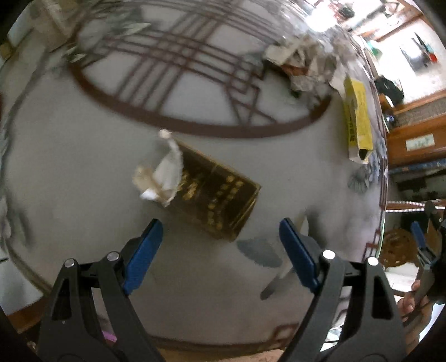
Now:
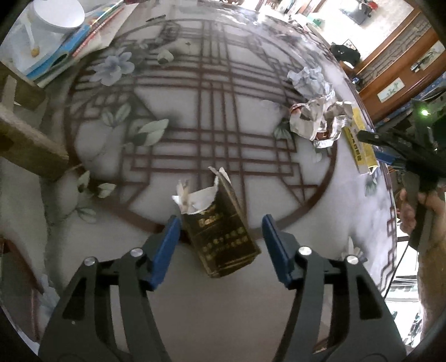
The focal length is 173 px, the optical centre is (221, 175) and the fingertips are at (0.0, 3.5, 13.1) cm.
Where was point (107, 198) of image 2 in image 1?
[74, 62]
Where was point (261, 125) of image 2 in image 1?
[233, 47]
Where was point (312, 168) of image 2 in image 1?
[276, 103]
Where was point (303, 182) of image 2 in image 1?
[255, 106]
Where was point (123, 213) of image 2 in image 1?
[77, 73]
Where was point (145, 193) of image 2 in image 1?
[99, 62]
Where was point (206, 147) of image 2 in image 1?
[165, 43]
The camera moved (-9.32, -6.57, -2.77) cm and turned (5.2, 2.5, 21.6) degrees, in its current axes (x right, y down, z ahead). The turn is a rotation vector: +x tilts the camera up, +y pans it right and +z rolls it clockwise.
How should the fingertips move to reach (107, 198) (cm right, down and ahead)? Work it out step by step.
Same point in image 1: (74, 62)
Lens distortion: too large to triangulate
Estimated depth ≈ 12.8 cm
Right of the camera ≈ -10.1 cm
Down from the camera ≈ 2.1 cm
Offset = (right, down, depth) - fingertips = (-10.1, 2.1, 12.8) - (0.0, 3.5, 13.1) = (-10.1, -1.4, -0.3) cm
Between the fingers? no
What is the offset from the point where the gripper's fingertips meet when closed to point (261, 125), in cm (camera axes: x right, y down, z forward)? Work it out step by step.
Same point in image 1: (233, 47)
Lens distortion: too large to triangulate
Estimated depth ≈ 19.4 cm
Right of the camera ≈ 4.8 cm
Down from the camera ≈ -5.9 cm
Offset = (right, down, depth) - fingertips = (4.8, -5.9, 19.4) - (0.0, 3.5, 13.1) = (4.8, -9.4, 6.3) cm
Between the fingers? no
